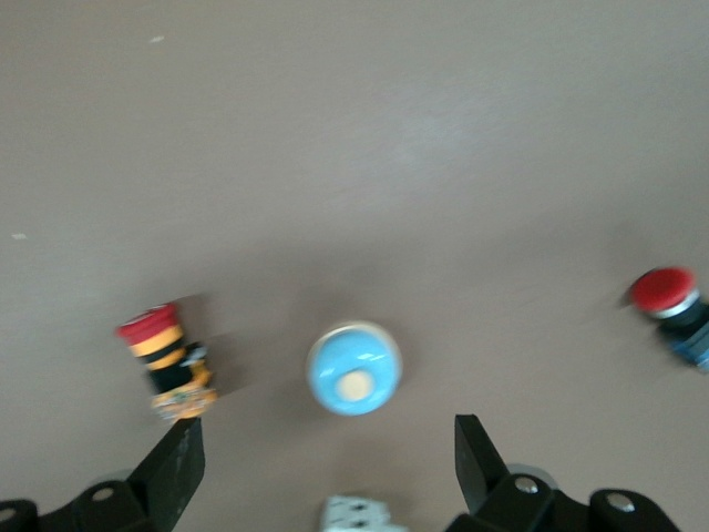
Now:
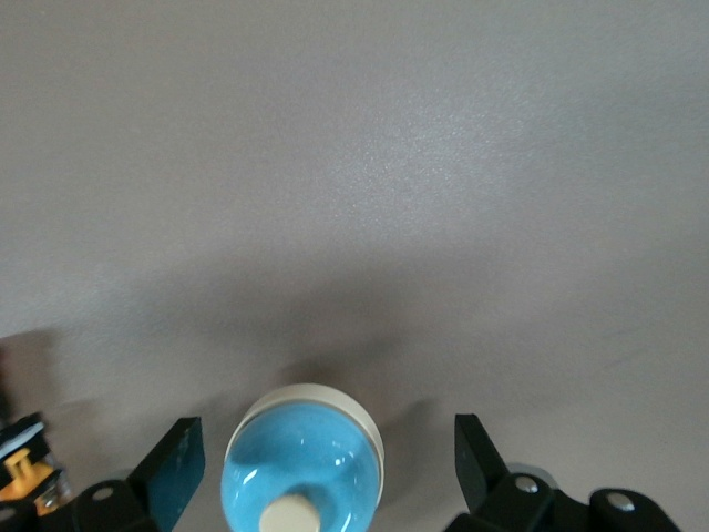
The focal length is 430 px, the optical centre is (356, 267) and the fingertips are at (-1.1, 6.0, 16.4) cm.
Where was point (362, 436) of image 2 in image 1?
[386, 346]
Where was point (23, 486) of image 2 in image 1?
[200, 379]
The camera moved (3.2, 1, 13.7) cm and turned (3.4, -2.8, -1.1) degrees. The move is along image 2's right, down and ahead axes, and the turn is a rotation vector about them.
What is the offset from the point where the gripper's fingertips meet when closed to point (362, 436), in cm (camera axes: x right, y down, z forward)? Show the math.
In image 1: (386, 346)
Lens distortion: small
Without the rotation = (386, 346) rotated by (-3.4, 2.8, 1.1) degrees = (406, 374)
Parallax in y = 374 - 436 = -62 px
Pixels from centre = 374 - 267 = 107 px
Depth = (focal length * move down - pixels from centre * move ahead) / parallax = (430 * 1 - 107 * 13.7) / (-62) = (430 - 1465.9) / (-62) = -1035.9 / (-62) = 16.7 cm
Right of the camera = (x - centre x) * depth / focal length = (362 - 356) * 16.7 / 430 = 0.2 cm
Down from the camera = (y - centre y) * depth / focal length = (436 - 267) * 16.7 / 430 = 6.6 cm
Offset = (right, down, depth) - fingertips = (0.2, 6.6, 16.7) - (-1.1, 6.0, 16.4) = (1.3, 0.6, 0.3) cm
Between the fingers? yes
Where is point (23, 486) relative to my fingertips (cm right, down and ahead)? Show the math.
In image 1: (200, 379)
Lens distortion: small
Without the rotation = (200, 379) rotated by (-3.4, 2.8, 1.1) degrees = (219, 402)
Parallax in x = 219 - 23 = 196 px
Pixels from centre = 219 - 356 = -137 px
Depth = (focal length * move right - pixels from centre * move ahead) / parallax = (430 * 3.2 - (-137) * 13.7) / 196 = (1376 - (-1876.9)) / 196 = 3252.9 / 196 = 16.6 cm
Right of the camera: about -13.0 cm
Down from the camera: about 8.5 cm
Offset = (right, down, depth) - fingertips = (-13.0, 8.5, 16.6) - (-1.1, 6.0, 16.4) = (-11.9, 2.5, 0.2) cm
Between the fingers? no
